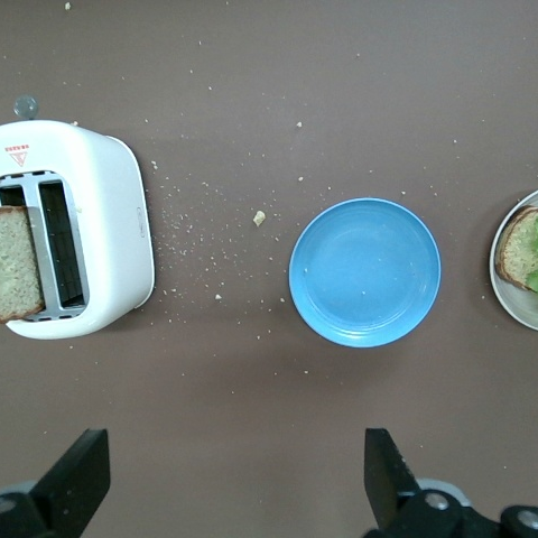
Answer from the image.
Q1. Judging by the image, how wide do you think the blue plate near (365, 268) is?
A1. About 19.4cm, judging by the image.

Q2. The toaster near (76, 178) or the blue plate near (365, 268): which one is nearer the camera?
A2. The toaster is in front.

